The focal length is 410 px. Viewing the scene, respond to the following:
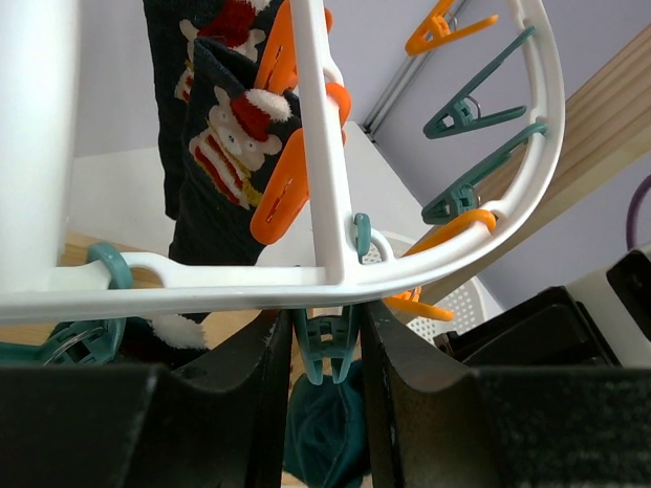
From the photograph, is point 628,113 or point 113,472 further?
point 628,113

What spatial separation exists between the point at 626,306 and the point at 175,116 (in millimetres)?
266

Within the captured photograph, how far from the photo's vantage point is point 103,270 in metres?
0.092

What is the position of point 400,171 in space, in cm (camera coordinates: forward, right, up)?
(96.6, 17.8, 17.2)

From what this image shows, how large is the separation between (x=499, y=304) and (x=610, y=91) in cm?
73.8

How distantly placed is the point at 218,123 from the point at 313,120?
104 millimetres

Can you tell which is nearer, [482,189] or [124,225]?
[482,189]

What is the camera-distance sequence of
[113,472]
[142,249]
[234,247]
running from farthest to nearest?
1. [142,249]
2. [234,247]
3. [113,472]

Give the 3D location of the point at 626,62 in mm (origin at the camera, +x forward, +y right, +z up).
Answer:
(182, 136, 82)

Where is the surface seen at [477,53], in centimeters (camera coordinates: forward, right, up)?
(76.1, 28.6, 35.8)

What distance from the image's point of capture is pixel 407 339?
94 millimetres

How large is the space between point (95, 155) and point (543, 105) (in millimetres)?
596

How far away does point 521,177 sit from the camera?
0.530ft

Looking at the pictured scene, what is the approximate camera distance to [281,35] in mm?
167

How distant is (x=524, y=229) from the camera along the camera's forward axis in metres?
0.223

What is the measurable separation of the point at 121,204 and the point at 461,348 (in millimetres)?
503

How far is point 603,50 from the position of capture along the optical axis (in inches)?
24.41

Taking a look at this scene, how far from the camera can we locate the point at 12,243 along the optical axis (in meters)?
0.086

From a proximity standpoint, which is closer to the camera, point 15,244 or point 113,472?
point 113,472

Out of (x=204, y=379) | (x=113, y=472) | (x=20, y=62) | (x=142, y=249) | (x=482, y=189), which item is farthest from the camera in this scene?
(x=142, y=249)

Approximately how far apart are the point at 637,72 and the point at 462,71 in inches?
26.88

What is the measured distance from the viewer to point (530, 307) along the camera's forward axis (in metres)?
0.225

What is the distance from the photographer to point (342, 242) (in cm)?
11.0
